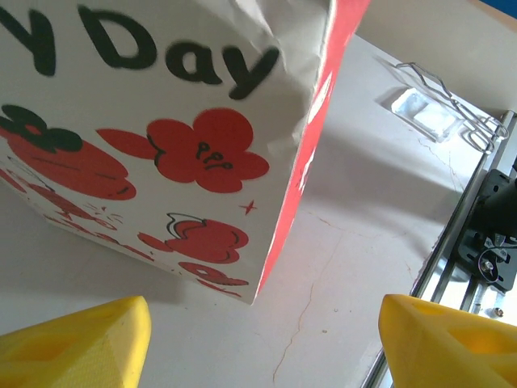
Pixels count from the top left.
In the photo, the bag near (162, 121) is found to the left of the gripper.
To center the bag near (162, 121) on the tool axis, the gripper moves 3.2 centimetres to the left and 4.9 centimetres up.
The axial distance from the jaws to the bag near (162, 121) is 3.2 centimetres.
